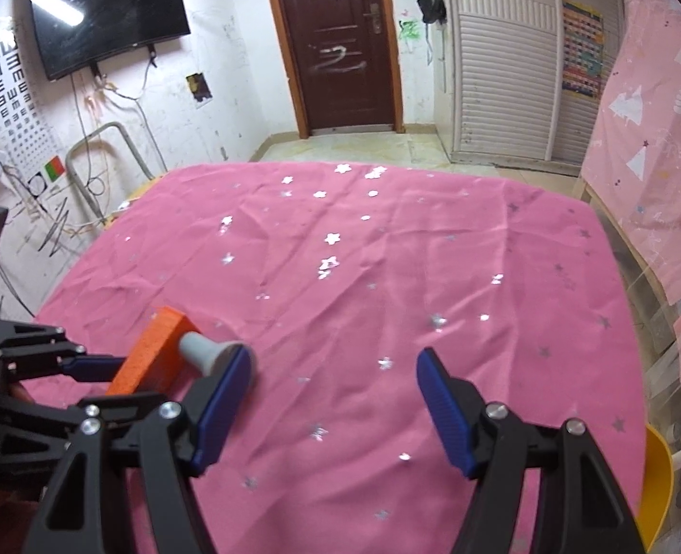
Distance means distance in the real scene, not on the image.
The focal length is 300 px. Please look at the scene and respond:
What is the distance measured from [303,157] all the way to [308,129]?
0.440 meters

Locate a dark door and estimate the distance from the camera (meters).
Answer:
(337, 49), 1.816 meters

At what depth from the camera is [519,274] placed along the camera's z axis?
181 millimetres

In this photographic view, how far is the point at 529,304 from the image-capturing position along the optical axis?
0.536 ft

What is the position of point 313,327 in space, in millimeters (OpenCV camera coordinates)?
(-16, 30, 175)

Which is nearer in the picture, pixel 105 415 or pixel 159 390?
pixel 105 415

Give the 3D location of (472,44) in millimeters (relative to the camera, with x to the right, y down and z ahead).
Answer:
(766, -1331, 1178)

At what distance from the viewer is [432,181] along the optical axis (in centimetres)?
26.8

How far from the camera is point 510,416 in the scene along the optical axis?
0.228ft

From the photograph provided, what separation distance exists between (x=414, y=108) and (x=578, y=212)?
233.4cm

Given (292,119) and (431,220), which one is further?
(292,119)

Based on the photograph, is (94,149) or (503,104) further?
(503,104)

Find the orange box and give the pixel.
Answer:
(150, 352)

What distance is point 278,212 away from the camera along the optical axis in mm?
263

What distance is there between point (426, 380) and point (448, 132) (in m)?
2.065

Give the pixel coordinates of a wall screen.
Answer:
[106,19]

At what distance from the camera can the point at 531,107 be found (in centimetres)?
136.8

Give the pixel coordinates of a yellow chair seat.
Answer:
(657,487)

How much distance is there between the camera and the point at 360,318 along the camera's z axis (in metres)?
0.176

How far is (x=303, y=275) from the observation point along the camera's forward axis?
20.6 cm

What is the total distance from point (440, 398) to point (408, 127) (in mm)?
2563
